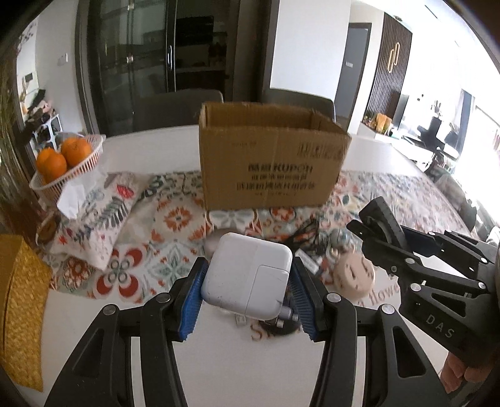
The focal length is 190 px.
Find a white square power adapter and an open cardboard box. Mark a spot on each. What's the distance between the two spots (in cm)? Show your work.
White square power adapter: pixel (247, 275), depth ≈ 9.5 cm
Open cardboard box: pixel (269, 160), depth ≈ 26.4 cm
Difference across the image ≈ 11.1 cm
Depth difference = 26.4 - 9.5 = 16.9 cm
Total distance = sqrt(difference across the image^2 + depth difference^2) = sqrt(11.1^2 + 16.9^2) = 20.2 cm
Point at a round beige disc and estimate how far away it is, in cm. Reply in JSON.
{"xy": [353, 275], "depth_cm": 22.4}
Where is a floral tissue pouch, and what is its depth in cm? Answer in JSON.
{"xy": [94, 213], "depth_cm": 22.8}
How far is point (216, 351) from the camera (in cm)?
18.1
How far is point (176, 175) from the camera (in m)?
0.40
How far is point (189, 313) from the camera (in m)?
0.07
